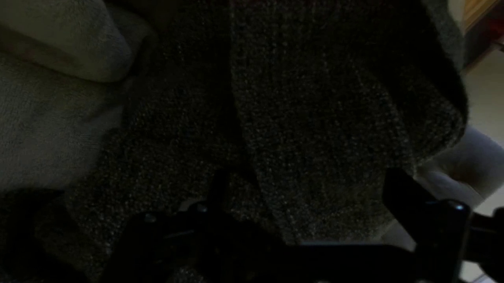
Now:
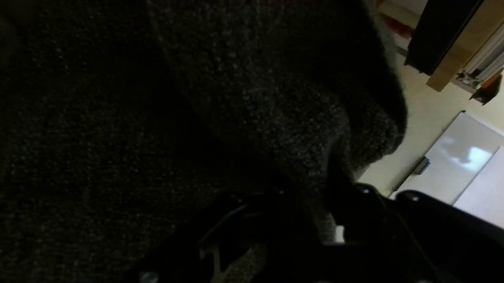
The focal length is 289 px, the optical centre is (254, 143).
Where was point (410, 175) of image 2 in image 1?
out of view
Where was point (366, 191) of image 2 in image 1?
on the gripper
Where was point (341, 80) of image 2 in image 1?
[394, 66]
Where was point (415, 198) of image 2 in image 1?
on the gripper
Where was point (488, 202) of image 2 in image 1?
out of view
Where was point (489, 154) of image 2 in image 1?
out of view
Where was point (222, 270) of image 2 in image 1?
on the gripper
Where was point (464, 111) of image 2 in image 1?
out of view
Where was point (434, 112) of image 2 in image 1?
out of view
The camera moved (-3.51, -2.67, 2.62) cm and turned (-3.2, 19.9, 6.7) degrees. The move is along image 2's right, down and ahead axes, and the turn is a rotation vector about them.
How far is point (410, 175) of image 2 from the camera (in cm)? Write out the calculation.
Match in image 1: out of view, so can't triangulate
Depth ~ 188.6 cm
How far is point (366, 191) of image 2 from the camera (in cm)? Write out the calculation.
Match in image 1: it moves with the camera, so can't triangulate
Depth ~ 12.7 cm
